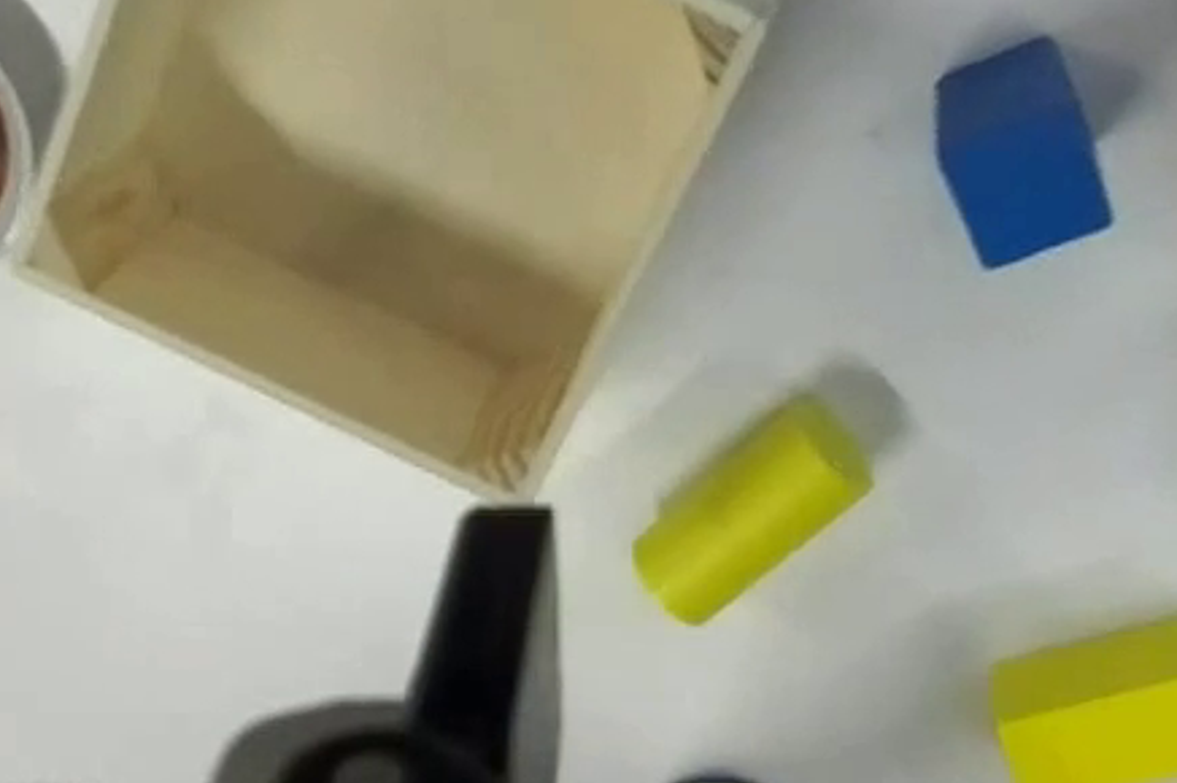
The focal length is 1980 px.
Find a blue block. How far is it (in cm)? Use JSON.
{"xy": [1027, 155], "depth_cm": 41.8}
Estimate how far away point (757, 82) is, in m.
0.481
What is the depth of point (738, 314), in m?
0.506
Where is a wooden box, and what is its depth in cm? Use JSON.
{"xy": [398, 117], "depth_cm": 49.5}
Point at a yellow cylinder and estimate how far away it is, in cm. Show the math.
Pixel: (754, 511)
Edges: (647, 589), (847, 429)
Span in the image = √((847 − 647)² + (589 − 429)²) = 256 px
Physical span ≈ 6.6 cm
Distance = focal length × physical span / span in the image = 1980 × 6.6 / 256 = 51.0 cm
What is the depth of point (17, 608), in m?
0.570
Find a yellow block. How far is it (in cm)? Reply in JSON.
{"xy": [1121, 711], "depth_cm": 50.3}
